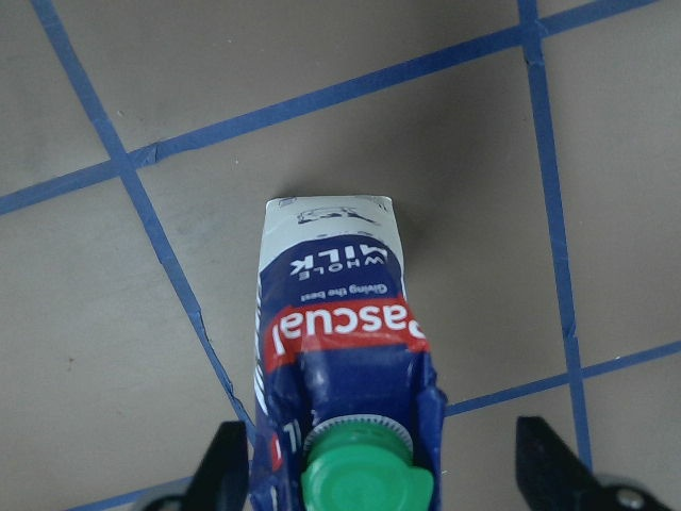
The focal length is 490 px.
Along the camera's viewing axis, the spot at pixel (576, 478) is 11 cm out.
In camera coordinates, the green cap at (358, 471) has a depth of 13 cm.
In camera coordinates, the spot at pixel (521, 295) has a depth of 33 cm.
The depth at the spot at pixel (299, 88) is 27 cm.
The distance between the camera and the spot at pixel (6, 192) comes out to 28 cm.
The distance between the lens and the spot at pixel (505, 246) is 31 cm.
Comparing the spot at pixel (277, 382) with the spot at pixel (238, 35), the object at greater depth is the spot at pixel (238, 35).
